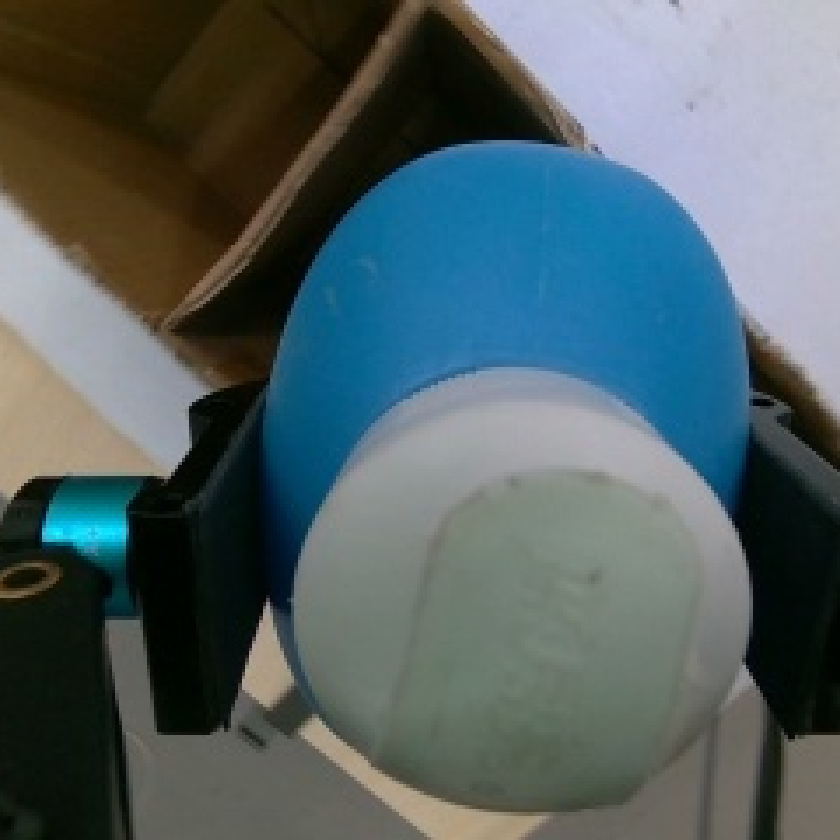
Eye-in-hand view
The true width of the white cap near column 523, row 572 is 3.8 cm.
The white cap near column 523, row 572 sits 6.2 cm from the camera.
